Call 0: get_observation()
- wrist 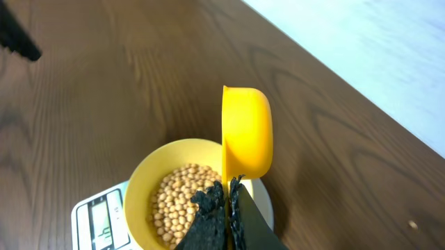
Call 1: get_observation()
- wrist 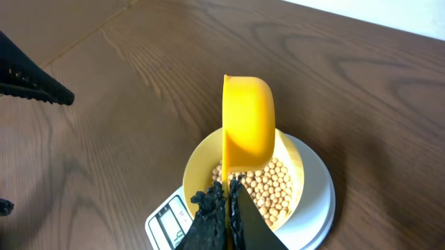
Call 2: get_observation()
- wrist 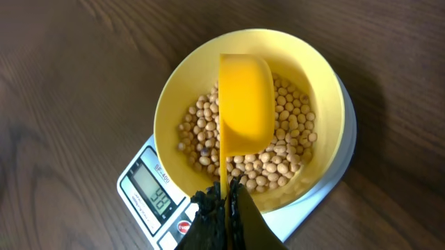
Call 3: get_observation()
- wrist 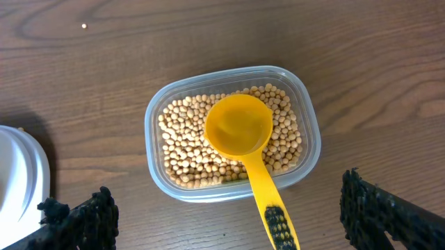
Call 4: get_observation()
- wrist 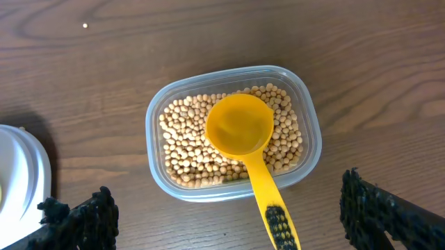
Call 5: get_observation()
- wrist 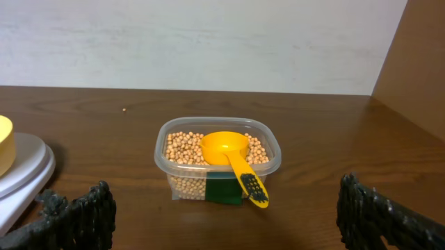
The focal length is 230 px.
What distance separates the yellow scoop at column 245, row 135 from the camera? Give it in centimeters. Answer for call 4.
About 23.3cm
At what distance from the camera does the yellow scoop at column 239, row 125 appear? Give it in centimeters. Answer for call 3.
About 23.5cm
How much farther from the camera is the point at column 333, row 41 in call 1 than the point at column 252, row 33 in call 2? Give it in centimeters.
23.5cm
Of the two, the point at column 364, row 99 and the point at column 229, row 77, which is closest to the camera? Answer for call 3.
The point at column 229, row 77
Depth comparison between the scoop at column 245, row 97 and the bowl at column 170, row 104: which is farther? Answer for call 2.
The bowl
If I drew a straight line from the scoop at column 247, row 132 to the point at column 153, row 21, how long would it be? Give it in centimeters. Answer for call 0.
About 56.2cm
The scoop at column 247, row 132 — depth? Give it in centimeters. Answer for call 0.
About 11.2cm
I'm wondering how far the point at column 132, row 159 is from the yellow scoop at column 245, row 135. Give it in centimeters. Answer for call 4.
About 14.9cm
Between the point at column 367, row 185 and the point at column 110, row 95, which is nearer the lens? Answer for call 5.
The point at column 367, row 185
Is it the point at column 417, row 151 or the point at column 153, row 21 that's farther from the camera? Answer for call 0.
The point at column 153, row 21
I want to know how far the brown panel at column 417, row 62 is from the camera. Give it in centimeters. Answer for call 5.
About 54.6cm
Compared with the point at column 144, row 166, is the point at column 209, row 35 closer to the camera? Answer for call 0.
No
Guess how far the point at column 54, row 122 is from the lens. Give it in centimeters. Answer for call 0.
About 37.2cm
